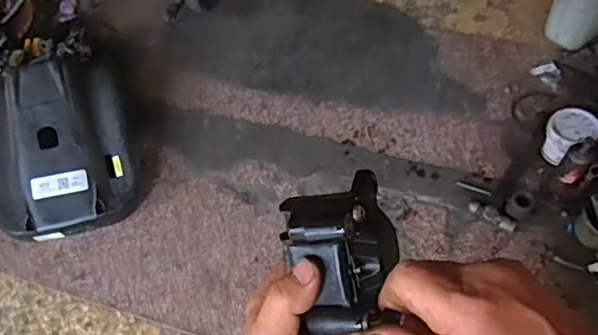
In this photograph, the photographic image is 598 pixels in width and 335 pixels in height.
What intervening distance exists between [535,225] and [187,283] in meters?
0.885

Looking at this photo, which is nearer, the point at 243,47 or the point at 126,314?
the point at 126,314

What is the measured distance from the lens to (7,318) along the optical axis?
136.6cm

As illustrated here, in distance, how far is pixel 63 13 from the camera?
1.876 metres

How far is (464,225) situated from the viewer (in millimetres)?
1454

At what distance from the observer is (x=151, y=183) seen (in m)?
1.550

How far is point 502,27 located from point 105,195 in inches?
50.80

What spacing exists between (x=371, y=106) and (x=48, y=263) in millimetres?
1000

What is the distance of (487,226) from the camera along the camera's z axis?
4.711 feet

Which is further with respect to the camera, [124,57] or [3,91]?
[124,57]

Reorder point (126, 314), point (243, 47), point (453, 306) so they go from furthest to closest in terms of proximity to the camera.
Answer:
1. point (243, 47)
2. point (126, 314)
3. point (453, 306)

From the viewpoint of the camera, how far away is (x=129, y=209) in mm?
1489

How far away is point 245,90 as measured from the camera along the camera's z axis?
5.662ft

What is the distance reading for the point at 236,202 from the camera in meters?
1.518

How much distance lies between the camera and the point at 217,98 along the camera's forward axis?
1707 millimetres

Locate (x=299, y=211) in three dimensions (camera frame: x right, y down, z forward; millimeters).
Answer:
(0, 26, 334)

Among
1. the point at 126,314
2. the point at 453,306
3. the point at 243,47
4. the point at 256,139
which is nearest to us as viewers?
the point at 453,306

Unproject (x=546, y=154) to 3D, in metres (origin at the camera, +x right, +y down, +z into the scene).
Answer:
(0.637, -0.032, 1.519)

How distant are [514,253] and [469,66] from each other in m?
0.609

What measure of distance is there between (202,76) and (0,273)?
81.0 centimetres

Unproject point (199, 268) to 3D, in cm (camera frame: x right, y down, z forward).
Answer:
(-25.2, 25.6, 141.1)

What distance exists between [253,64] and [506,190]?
2.698ft
